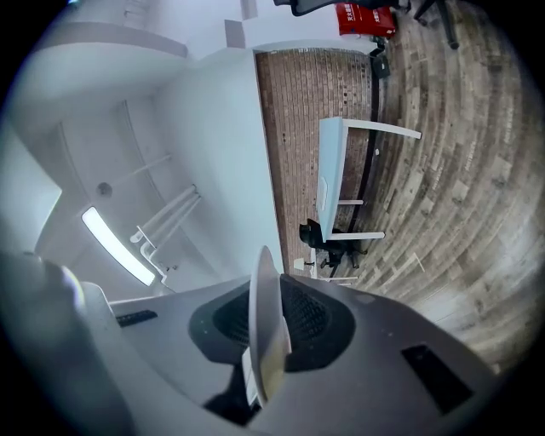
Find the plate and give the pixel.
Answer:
[261,310]

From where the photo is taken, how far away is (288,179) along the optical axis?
1902 millimetres

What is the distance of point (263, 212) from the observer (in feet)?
7.190

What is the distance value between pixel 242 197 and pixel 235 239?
1165 millimetres

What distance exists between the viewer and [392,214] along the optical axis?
3.697 feet

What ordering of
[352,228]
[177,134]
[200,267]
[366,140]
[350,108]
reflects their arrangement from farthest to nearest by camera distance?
[200,267], [352,228], [177,134], [366,140], [350,108]

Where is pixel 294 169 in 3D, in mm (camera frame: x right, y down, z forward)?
(290, -660, 1790)

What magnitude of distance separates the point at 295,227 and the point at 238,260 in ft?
6.331

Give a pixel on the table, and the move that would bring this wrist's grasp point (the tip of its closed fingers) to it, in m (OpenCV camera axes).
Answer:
(331, 174), offset (0.501, -0.401, 0.919)

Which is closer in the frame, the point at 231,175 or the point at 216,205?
the point at 231,175

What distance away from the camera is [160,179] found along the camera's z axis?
1665 mm

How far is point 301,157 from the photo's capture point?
65.82 inches

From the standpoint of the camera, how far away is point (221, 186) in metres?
1.999

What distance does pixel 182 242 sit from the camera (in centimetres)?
213.5

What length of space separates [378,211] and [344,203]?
57.0 centimetres

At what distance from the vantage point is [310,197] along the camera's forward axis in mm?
2037

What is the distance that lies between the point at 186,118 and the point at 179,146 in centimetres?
47.9

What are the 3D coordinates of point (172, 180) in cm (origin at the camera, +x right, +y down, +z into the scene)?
(-179.6, -61.1, 189.1)

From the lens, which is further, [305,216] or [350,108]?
[305,216]
